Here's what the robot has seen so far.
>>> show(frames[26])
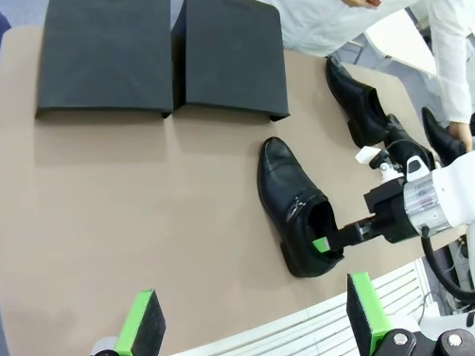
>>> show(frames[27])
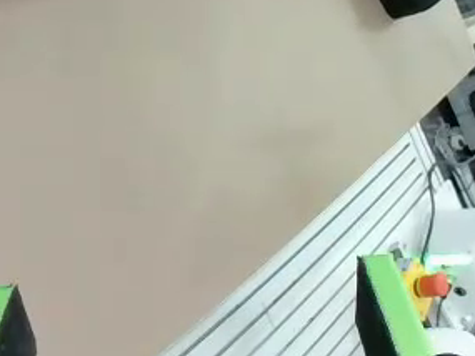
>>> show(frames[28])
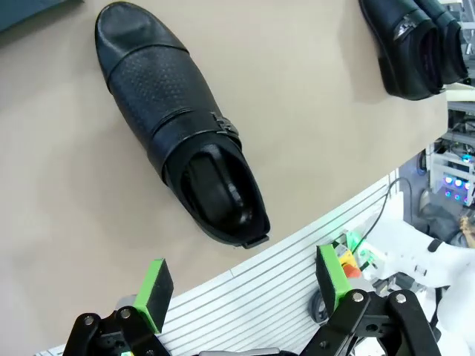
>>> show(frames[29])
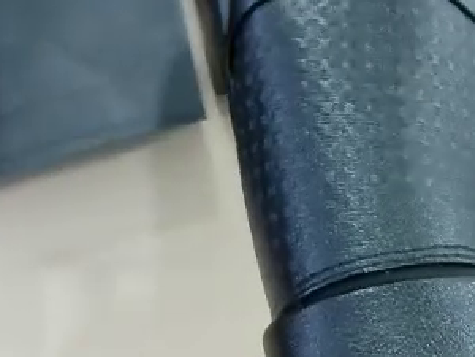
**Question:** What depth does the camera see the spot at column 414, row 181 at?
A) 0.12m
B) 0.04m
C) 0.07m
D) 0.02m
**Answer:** A

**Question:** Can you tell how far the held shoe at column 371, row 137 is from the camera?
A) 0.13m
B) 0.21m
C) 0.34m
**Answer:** A

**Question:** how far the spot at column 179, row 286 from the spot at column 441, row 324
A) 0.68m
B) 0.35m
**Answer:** B

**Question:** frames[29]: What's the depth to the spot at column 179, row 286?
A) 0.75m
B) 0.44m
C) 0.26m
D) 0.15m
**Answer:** B

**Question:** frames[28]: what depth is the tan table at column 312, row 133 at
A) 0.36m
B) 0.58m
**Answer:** A

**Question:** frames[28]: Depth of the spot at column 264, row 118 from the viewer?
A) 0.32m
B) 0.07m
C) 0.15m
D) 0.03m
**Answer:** A

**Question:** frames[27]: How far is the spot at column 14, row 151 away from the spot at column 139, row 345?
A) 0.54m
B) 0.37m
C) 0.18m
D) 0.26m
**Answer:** C

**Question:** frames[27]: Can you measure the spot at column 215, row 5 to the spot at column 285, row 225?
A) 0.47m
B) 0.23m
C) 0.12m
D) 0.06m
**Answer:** B

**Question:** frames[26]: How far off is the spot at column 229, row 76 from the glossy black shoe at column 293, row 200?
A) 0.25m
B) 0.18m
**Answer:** A

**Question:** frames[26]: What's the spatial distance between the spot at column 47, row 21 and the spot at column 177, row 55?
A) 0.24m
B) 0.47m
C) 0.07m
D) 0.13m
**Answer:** A

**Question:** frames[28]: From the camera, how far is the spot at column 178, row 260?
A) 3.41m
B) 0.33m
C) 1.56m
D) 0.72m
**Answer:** B

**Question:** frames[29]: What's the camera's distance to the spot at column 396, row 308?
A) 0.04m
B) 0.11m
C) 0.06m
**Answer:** B

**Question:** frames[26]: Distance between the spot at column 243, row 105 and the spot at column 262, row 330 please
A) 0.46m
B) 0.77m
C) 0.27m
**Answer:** A

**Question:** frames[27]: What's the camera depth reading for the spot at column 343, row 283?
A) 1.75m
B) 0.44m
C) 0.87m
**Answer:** C

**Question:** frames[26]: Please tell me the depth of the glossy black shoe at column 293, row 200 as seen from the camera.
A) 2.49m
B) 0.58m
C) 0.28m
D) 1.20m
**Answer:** B

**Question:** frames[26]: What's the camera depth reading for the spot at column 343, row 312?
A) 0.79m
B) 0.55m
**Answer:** A

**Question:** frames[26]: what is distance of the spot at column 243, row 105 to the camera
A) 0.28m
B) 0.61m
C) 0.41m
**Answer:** B

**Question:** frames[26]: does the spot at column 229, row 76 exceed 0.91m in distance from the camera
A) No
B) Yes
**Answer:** A

